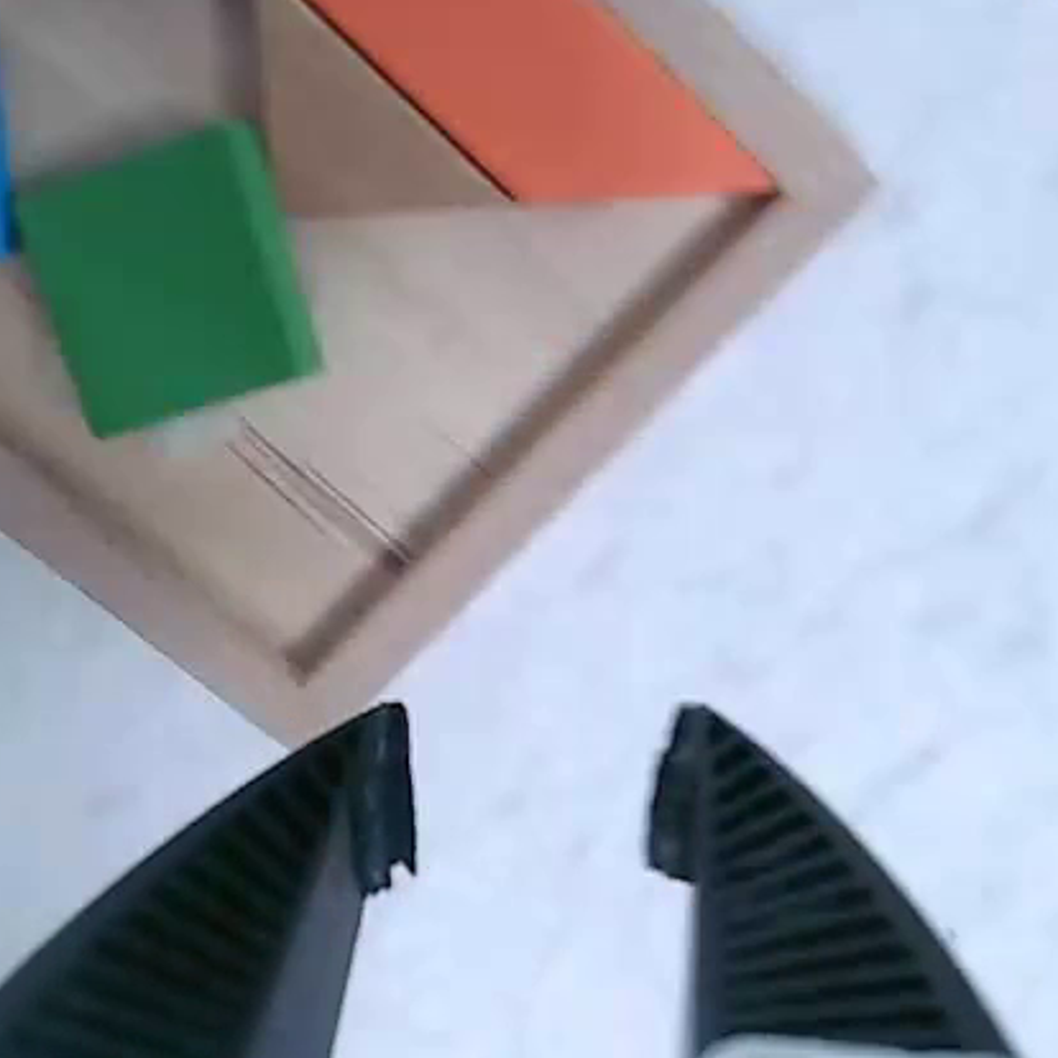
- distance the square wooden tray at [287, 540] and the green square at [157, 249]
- Approximately 4.9 cm
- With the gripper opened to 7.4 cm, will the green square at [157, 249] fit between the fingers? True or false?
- True
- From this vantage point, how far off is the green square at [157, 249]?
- Approximately 17.3 cm
